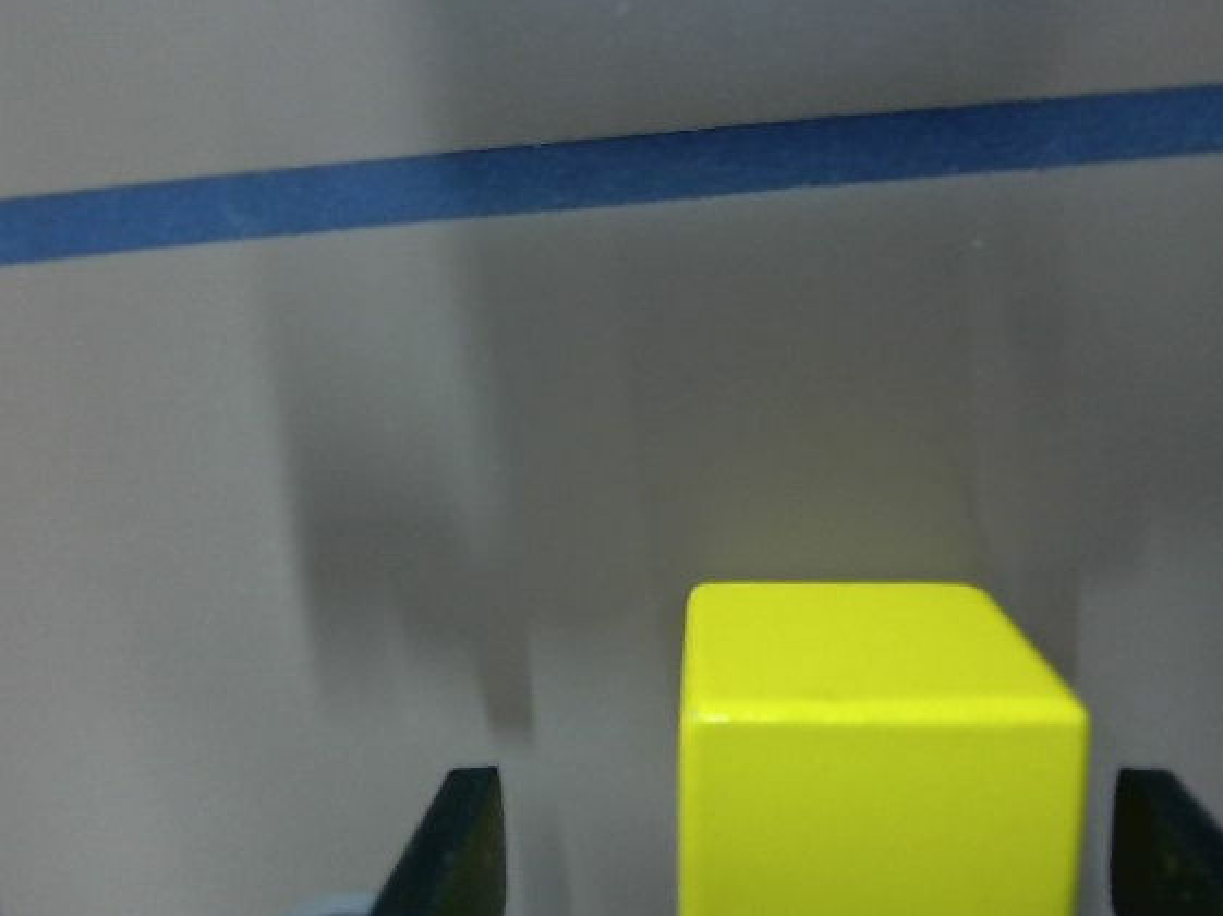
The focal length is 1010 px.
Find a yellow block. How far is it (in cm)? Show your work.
Pixel: (884, 760)
Endpoints: (681, 787), (1082, 787)
Span in the image = 1082 − 681 = 401 px
Actual span ≈ 4.8 cm
Distance = focal length × actual span / span in the image = 1010 × 4.8 / 401 = 12.1 cm
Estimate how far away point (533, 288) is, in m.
0.159
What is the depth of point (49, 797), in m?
0.175
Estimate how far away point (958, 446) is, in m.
0.163
